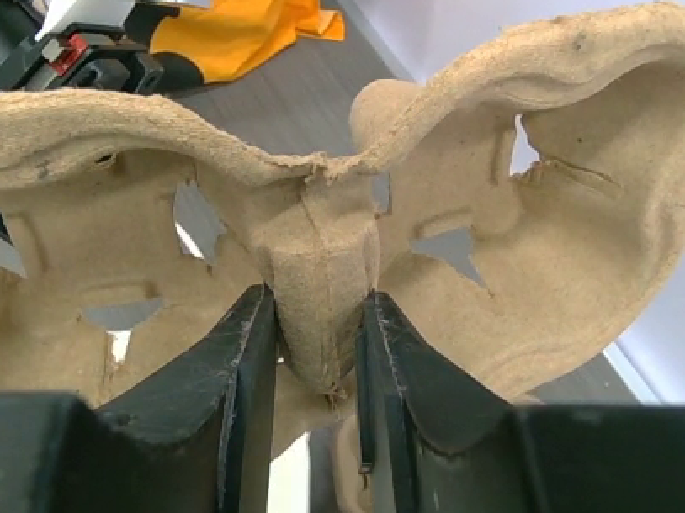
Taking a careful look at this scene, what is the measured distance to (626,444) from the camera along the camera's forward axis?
1.32 inches

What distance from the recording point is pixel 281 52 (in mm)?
866

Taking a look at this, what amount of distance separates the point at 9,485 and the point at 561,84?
0.127 meters

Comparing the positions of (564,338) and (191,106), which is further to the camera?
(191,106)

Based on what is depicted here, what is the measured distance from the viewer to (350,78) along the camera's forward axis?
869mm

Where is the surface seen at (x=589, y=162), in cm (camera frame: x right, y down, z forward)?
(6.8, -2.6, 18.0)

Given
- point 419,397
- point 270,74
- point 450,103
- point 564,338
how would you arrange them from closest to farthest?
point 419,397 → point 450,103 → point 564,338 → point 270,74

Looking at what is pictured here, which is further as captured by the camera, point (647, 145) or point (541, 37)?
point (647, 145)

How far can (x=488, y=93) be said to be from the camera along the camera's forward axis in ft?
0.418

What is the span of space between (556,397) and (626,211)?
0.562 meters

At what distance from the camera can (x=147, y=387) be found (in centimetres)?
8.8

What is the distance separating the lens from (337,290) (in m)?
0.133

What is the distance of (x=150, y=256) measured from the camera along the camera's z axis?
16.6 cm

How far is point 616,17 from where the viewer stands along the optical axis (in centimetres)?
12.8

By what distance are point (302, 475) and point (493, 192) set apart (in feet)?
0.733

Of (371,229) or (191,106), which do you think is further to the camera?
(191,106)

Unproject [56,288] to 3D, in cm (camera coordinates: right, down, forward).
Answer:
(-7.3, 0.8, 16.7)

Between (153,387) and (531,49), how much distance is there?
89 millimetres

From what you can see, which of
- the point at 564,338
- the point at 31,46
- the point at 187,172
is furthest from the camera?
the point at 31,46

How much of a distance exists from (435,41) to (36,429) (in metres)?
0.876

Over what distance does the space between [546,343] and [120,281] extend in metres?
0.119

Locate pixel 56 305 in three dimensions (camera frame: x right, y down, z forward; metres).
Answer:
(-0.074, 0.013, 0.171)

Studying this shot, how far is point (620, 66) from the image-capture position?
137mm
